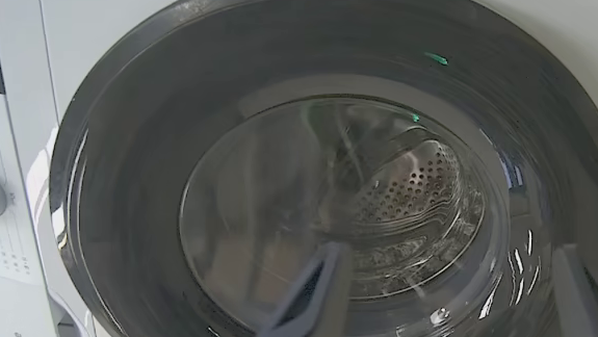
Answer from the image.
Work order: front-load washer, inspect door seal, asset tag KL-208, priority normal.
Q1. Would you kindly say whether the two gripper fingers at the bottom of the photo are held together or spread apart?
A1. Spread apart

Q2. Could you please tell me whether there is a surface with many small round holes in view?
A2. Yes, a surface with many small round holes is visible.

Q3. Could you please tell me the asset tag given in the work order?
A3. KL-208

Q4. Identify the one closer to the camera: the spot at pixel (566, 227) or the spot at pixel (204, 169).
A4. The spot at pixel (566, 227), I think.

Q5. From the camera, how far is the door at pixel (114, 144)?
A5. The door at pixel (114, 144) sits about 42.0 centimetres away.

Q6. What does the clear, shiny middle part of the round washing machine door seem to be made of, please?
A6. It seems to be made of glass or clear plastic.

